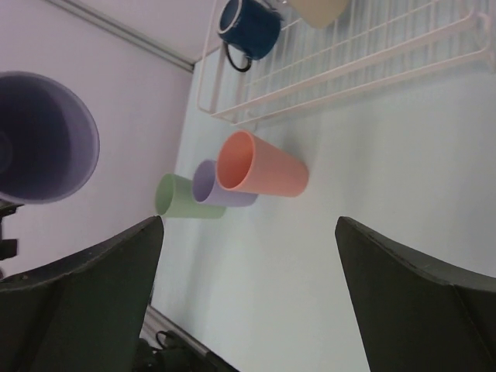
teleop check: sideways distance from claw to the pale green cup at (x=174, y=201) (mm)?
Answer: From here, 137 millimeters to the left.
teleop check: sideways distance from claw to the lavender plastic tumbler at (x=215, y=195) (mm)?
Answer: From here, 57 millimeters to the left.
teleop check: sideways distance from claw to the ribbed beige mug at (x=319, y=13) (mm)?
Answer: From here, 100 millimeters to the right.
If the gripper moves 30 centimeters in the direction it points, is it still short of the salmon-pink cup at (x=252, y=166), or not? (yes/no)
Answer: No.
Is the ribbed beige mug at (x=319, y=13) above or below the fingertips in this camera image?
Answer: In the camera image, the ribbed beige mug at (x=319, y=13) is above the fingertips.
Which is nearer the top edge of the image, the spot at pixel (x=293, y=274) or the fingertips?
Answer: The fingertips are closer to the top edge than the spot at pixel (x=293, y=274).
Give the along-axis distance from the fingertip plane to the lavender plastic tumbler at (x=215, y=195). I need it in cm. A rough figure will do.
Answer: That'd be 22 centimeters.
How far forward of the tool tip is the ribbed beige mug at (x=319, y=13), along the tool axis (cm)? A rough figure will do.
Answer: 39 centimeters ahead.
